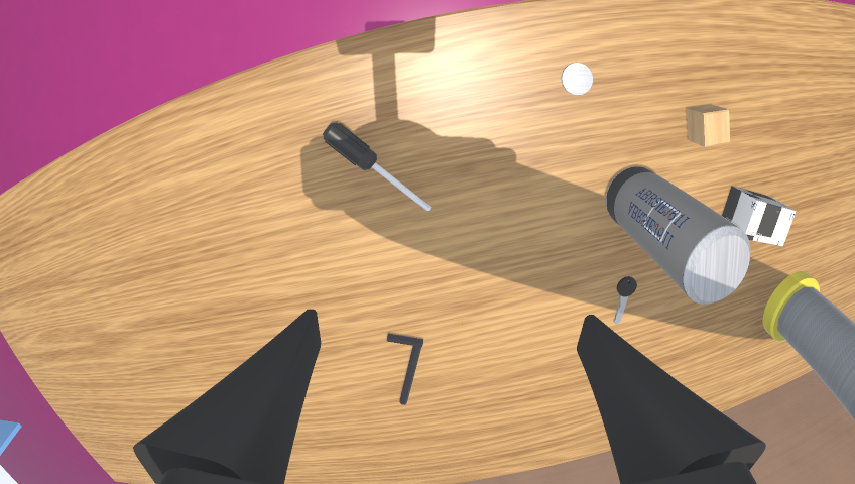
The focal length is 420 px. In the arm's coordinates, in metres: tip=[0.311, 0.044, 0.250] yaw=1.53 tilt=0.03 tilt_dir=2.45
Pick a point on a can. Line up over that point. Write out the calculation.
Can: at (680, 234)
Going straight down, the gripper lands at: (435, 170)
Error right in the image ≈ 0.144 m
Error up in the image ≈ 0.000 m
Image right, in the arm's axes = (cos(yaw), sin(yaw)) = (cos(1.53), sin(1.53)) = (0.041, 0.999)
Image up, in the arm's axes = (-sin(yaw), cos(yaw)) = (-0.999, 0.041)
Move = error right · image right + error up · image up = 0.144 · (0.041, 0.999) + 0.000 · (-0.999, 0.041) = (0.006, 0.144) m
New position = tip + move = (0.311, 0.044) + (0.006, 0.144) = (0.317, 0.188) m
Distance to move = √(0.006² + 0.144²) = 0.144 m
Lined up already (within 0.02 m)? 0.144 ≥ 0.02, so no
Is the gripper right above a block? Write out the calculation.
Block: at (708, 125)
Going straight down, the gripper lands at: (435, 170)
Error right in the image ≈ 0.214 m
Error up in the image ≈ 0.060 m
Image right, in the arm's axes = (cos(yaw), sin(yaw)) = (cos(1.53), sin(1.53)) = (0.041, 0.999)
Image up, in the arm's axes = (-sin(yaw), cos(yaw)) = (-0.999, 0.041)
Move = error right · image right + error up · image up = 0.214 · (0.041, 0.999) + 0.060 · (-0.999, 0.041) = (-0.051, 0.216) m
New position = tip + move = (0.311, 0.044) + (-0.051, 0.216) = (0.260, 0.260) m
Distance to move = √((-0.051)² + 0.216²) = 0.222 m
Lined up (within 0.02 m)? 0.222 ≥ 0.02, so no
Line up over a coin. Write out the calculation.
Coin: at (577, 79)
Going straight down, the gripper lands at: (435, 170)
Error right in the image ≈ 0.104 m
Error up in the image ≈ 0.078 m
Image right, in the arm's axes = (cos(yaw), sin(yaw)) = (cos(1.53), sin(1.53)) = (0.041, 0.999)
Image up, in the arm's axes = (-sin(yaw), cos(yaw)) = (-0.999, 0.041)
Move = error right · image right + error up · image up = 0.104 · (0.041, 0.999) + 0.078 · (-0.999, 0.041) = (-0.074, 0.107) m
New position = tip + move = (0.311, 0.044) + (-0.074, 0.107) = (0.237, 0.151) m
Distance to move = √((-0.074)² + 0.107²) = 0.130 m
Lined up already (within 0.02 m)? 0.130 ≥ 0.02, so no
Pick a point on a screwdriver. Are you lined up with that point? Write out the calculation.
Screwdriver: at (362, 155)
Going straight down, the gripper lands at: (435, 170)
Error right in the image ≈ -0.054 m
Error up in the image ≈ 0.014 m
Image right, in the arm's axes = (cos(yaw), sin(yaw)) = (cos(1.53), sin(1.53)) = (0.041, 0.999)
Image up, in the arm's axes = (-sin(yaw), cos(yaw)) = (-0.999, 0.041)
Move = error right · image right + error up · image up = -0.054 · (0.041, 0.999) + 0.014 · (-0.999, 0.041) = (-0.016, -0.053) m
New position = tip + move = (0.311, 0.044) + (-0.016, -0.053) = (0.295, -0.009) m
Distance to move = √((-0.016)² + (-0.053)²) = 0.055 m
Lined up (within 0.02 m)? 0.055 ≥ 0.02, so no
